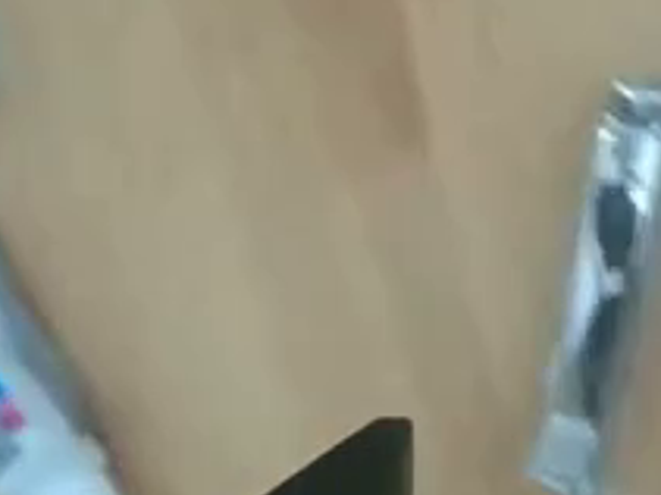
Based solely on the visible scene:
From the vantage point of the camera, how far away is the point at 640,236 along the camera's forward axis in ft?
0.599

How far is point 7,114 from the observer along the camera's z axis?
244 millimetres

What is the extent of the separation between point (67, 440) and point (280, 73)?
0.283 feet

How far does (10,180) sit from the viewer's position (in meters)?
0.242

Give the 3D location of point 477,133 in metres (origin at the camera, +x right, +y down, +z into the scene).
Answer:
(0.030, -0.023, 0.205)

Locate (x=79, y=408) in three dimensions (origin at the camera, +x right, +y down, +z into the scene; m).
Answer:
(-0.051, 0.034, 0.224)

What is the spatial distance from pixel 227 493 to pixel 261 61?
9.1cm

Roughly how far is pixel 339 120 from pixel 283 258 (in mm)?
31

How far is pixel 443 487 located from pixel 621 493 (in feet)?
0.116

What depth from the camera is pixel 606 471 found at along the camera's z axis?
0.188 metres

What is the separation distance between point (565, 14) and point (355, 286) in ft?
0.229

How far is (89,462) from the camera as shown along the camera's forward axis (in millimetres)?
211

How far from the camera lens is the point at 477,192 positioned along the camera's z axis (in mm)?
204

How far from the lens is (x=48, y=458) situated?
208 mm

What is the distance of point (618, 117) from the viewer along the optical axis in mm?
187

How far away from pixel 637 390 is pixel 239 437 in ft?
0.272

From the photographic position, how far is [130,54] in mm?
234

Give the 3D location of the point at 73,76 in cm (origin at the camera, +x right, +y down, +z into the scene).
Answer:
(-5.5, -3.8, 23.9)
